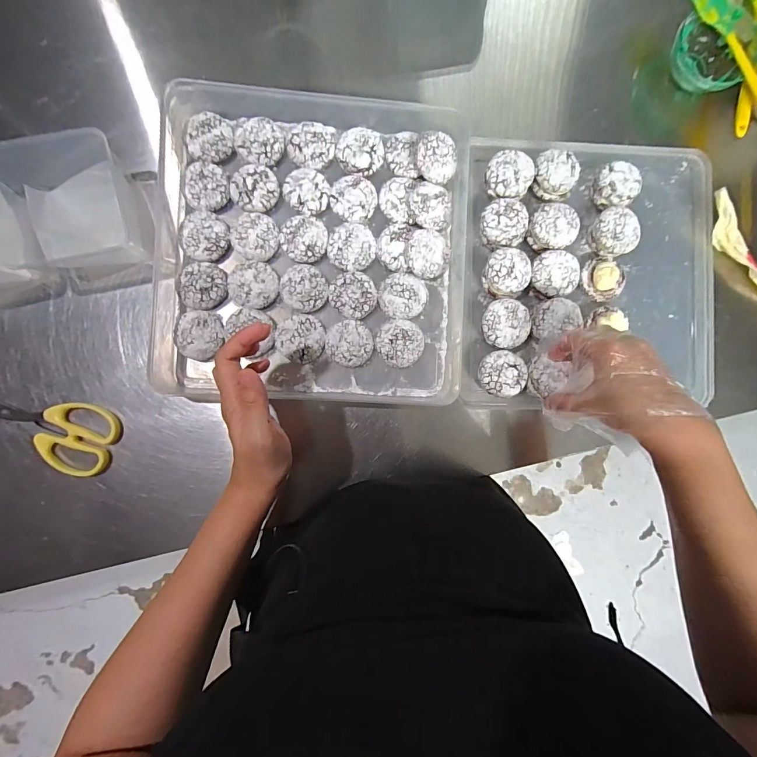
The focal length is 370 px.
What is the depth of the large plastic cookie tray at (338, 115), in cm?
38.6
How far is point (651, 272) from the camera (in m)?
0.394
